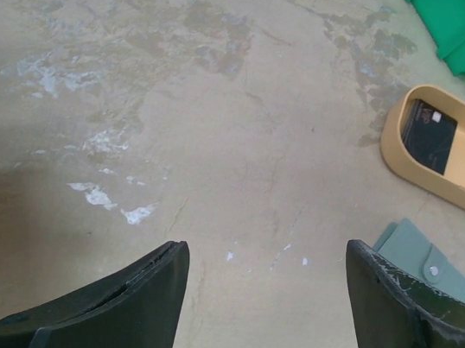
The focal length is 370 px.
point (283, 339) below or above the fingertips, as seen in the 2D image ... below
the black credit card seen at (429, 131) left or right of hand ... right
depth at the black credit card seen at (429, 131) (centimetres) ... 40.6
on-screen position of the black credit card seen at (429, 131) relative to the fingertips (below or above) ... above
